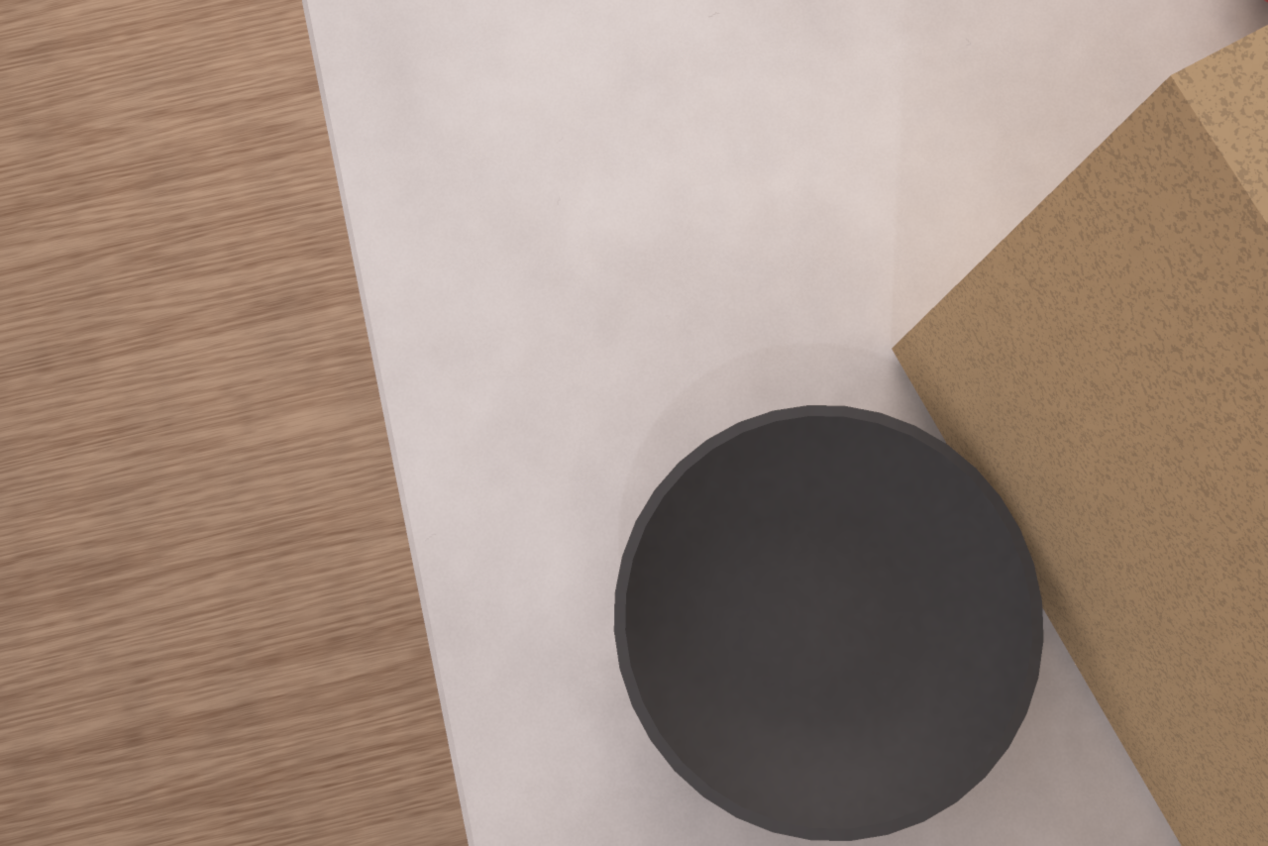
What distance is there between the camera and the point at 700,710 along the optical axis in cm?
29.6

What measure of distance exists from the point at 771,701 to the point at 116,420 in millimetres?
856

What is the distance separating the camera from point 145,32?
1046 mm

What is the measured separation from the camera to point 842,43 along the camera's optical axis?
0.338 meters

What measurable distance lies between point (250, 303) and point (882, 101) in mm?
795

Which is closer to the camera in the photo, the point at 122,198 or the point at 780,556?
the point at 780,556

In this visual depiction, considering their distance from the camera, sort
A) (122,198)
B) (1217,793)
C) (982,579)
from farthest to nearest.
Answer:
1. (122,198)
2. (982,579)
3. (1217,793)

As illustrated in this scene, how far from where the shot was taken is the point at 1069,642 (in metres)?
0.302

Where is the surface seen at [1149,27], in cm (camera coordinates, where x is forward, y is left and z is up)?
(33.8, -16.0, 12.3)

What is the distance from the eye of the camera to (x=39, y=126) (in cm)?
103.1

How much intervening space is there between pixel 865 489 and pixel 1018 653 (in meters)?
0.059

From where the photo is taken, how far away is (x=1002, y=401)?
26.4 cm

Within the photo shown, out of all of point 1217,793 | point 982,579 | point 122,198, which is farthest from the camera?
point 122,198

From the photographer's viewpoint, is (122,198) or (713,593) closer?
(713,593)

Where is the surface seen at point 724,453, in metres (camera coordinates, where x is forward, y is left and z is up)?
(0.296, -0.025, -0.008)

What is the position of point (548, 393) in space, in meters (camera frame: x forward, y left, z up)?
(0.320, 0.025, 0.009)

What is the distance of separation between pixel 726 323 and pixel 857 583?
0.278 feet

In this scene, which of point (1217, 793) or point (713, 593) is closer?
point (1217, 793)

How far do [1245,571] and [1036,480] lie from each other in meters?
0.072

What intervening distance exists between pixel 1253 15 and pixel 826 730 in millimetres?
257

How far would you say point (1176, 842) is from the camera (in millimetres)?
300

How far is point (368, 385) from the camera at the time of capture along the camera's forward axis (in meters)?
0.991

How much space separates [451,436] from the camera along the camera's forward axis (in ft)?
1.045
